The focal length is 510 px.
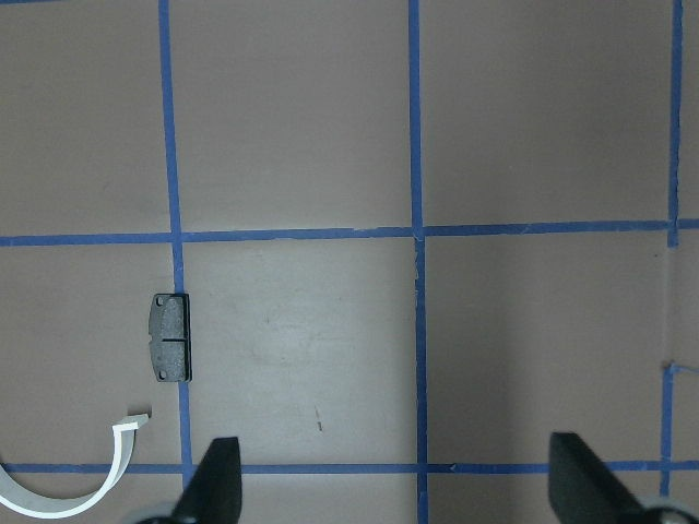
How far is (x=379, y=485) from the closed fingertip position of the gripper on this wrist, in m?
0.394

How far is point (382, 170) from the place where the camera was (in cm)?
49.2

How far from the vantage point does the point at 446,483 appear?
0.513 meters

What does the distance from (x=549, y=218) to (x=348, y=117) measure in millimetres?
217

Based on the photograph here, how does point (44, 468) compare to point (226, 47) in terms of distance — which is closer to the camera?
point (226, 47)

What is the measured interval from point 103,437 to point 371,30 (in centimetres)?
49.1

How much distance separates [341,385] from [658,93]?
41.4 centimetres

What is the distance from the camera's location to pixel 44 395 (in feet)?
1.719

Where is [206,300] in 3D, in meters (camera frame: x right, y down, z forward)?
(-0.146, 0.037, 0.509)

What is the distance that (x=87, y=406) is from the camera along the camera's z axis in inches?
20.58

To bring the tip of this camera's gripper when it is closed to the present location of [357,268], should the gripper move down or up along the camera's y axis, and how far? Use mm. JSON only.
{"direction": "up", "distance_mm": 53}

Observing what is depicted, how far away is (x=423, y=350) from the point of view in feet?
1.654

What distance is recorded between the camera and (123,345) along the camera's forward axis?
1.694 feet

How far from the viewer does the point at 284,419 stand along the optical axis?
1.691 ft

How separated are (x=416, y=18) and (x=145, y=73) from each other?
267mm

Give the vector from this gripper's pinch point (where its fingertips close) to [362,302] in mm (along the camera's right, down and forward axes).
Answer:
(-3, -19, 343)

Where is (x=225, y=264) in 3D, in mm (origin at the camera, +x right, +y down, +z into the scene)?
(-127, 1, 506)

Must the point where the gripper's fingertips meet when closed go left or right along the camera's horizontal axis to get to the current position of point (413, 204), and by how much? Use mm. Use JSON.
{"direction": "right", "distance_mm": 47}

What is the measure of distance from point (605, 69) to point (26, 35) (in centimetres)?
56.1

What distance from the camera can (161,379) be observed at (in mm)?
512

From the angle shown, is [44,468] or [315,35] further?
[44,468]

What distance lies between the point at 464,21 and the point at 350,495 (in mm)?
480

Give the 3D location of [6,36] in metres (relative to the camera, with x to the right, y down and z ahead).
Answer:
(-0.343, -0.225, 0.497)

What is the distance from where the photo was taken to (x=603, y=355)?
19.55 inches

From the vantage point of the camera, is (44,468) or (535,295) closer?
(535,295)
